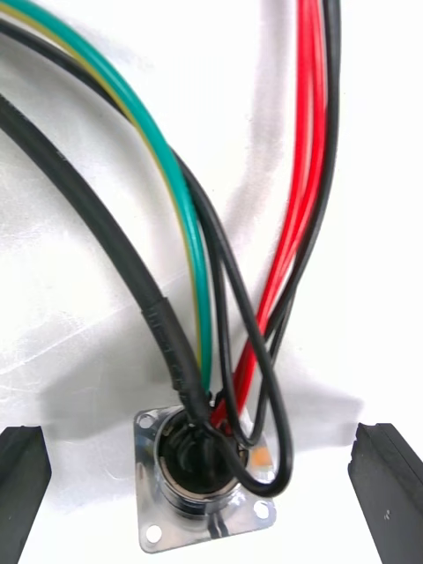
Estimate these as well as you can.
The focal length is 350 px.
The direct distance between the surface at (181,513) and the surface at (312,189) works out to nine centimetres.
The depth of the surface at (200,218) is seven centimetres.
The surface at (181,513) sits nine centimetres from the camera.
